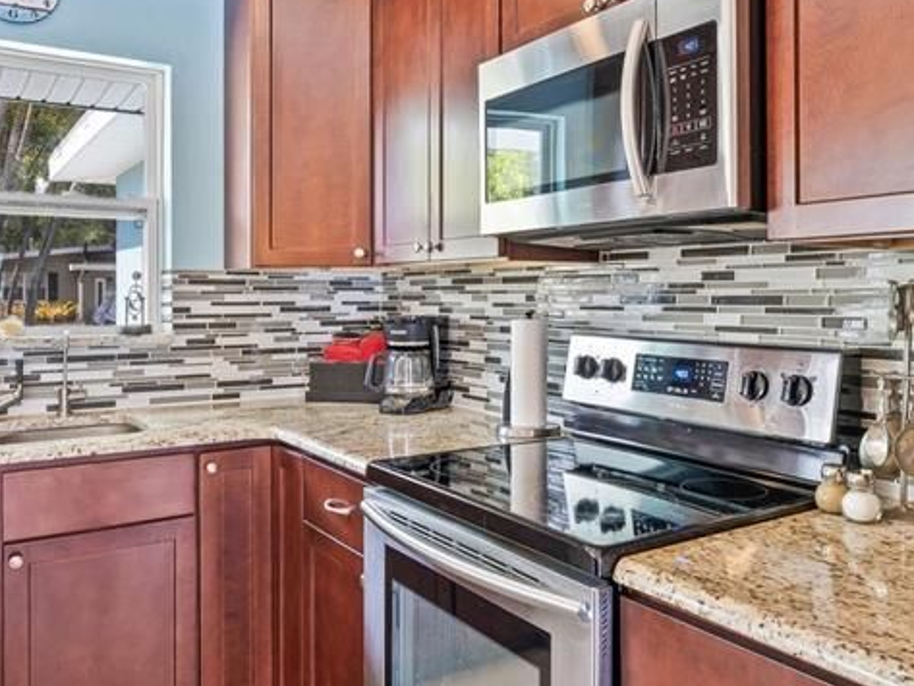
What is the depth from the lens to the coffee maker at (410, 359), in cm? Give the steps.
Edge pixels: (414, 315), (414, 413)
True size parallel to the image plane ≈ 31.5 cm
Size in the image = 413 - 315 = 98 px
Focal length ≈ 860 px
Depth = focal length × true size / size in the image = 860 × 31.5 / 98 = 276.4 cm
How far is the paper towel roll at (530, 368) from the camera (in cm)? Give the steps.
Edge pixels: (528, 317), (527, 435)
True size parallel to the image plane ≈ 29.1 cm
Size in the image = √((528 - 527)² + (435 - 317)²) = 118 px
Depth = focal length × true size / size in the image = 860 × 29.1 / 118 = 212.1 cm
